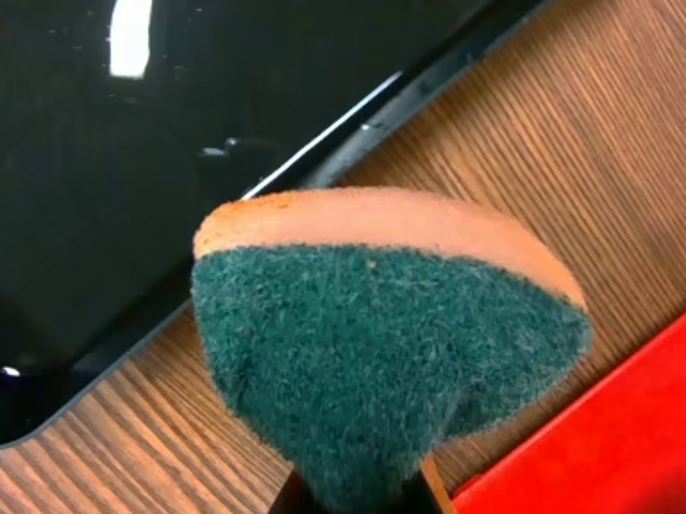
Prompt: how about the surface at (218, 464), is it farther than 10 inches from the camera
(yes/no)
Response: no

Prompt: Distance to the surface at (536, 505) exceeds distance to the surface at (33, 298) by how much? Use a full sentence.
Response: Relative to the camera, the surface at (536, 505) is deeper than the surface at (33, 298) by 1.6 inches.

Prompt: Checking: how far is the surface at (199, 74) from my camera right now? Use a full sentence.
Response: Along the camera's viewing axis, the surface at (199, 74) is 7.2 inches out.

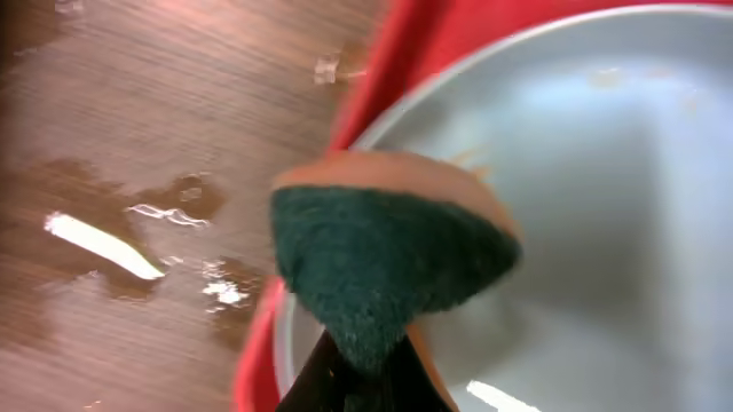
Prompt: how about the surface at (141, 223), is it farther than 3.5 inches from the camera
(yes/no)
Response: yes

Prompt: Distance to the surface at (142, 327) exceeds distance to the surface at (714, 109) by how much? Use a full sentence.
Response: Relative to the camera, the surface at (142, 327) is deeper than the surface at (714, 109) by 1.2 inches.

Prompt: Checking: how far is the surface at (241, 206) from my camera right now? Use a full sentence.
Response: Along the camera's viewing axis, the surface at (241, 206) is 4.9 inches out.

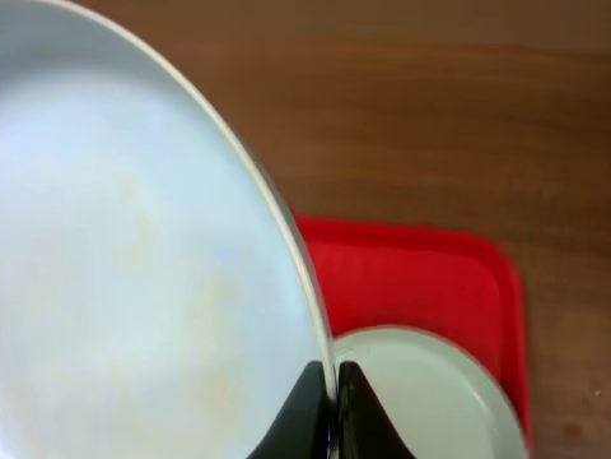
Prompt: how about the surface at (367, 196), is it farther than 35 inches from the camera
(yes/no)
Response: no

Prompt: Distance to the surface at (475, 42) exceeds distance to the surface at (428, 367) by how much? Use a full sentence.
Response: Relative to the camera, the surface at (475, 42) is deeper than the surface at (428, 367) by 5.2 inches.

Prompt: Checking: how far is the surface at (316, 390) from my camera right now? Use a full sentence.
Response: Along the camera's viewing axis, the surface at (316, 390) is 3.0 inches out.

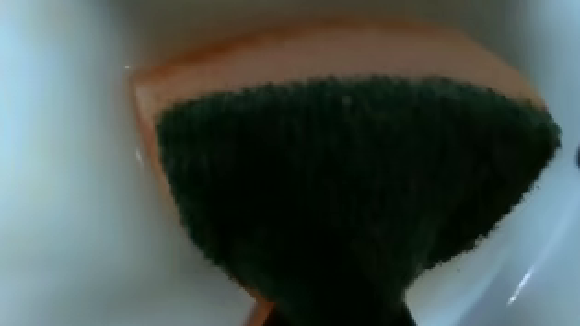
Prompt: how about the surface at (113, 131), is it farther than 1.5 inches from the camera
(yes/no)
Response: yes

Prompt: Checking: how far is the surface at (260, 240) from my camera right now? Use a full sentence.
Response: Along the camera's viewing axis, the surface at (260, 240) is 3.0 inches out.

